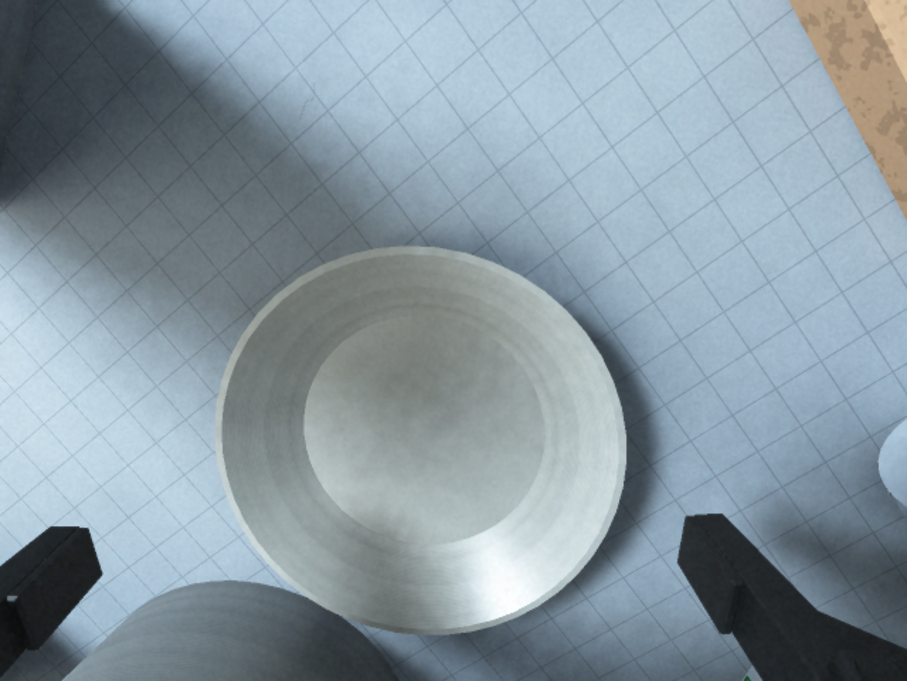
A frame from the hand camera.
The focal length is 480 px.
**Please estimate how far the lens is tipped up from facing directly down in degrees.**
12

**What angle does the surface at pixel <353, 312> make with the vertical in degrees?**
50

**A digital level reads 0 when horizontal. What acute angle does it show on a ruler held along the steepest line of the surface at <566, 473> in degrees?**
40

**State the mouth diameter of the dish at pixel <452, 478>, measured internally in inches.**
3.6

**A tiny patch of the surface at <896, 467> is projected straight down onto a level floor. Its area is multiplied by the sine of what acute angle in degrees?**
0

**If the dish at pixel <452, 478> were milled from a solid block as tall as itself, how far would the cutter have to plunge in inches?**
0.5

